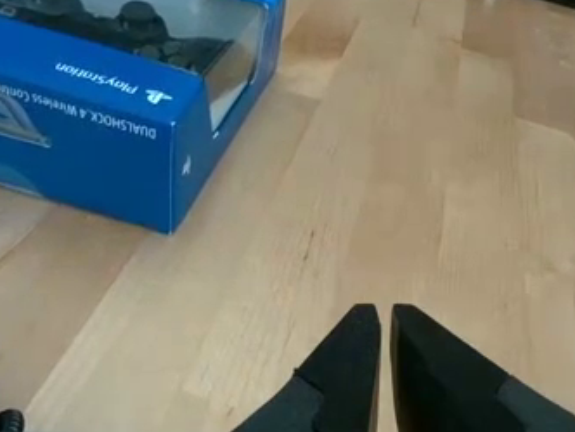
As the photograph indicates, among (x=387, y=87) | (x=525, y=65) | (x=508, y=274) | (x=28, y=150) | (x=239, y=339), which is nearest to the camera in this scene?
(x=239, y=339)

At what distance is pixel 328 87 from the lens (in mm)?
416

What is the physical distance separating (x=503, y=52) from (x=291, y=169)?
0.973ft

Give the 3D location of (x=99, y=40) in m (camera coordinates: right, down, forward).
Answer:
(-0.095, -0.089, 0.295)

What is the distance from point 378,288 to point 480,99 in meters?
0.237

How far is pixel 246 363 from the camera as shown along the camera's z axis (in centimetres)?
23.3

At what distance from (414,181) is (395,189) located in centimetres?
1.7

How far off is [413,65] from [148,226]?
28.7 cm

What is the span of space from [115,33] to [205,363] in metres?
0.182

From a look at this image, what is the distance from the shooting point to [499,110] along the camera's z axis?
0.432m

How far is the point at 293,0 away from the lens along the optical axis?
52.5cm

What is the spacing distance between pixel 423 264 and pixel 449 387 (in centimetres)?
23.0

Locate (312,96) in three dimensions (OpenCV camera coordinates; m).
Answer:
(0.019, -0.085, 0.402)

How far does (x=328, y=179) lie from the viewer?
334mm

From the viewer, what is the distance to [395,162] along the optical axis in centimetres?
35.7

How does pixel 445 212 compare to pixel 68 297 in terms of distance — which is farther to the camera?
pixel 445 212

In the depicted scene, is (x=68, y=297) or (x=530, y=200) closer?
(x=68, y=297)

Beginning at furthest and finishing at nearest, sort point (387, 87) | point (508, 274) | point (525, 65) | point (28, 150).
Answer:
point (525, 65) → point (387, 87) → point (508, 274) → point (28, 150)

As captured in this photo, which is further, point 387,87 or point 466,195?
point 387,87

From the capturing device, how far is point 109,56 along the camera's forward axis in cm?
26.2

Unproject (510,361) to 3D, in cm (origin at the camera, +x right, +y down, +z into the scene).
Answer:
(10.4, 6.8, 25.2)

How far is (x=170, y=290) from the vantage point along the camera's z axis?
256 mm

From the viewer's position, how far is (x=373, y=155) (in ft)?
1.181
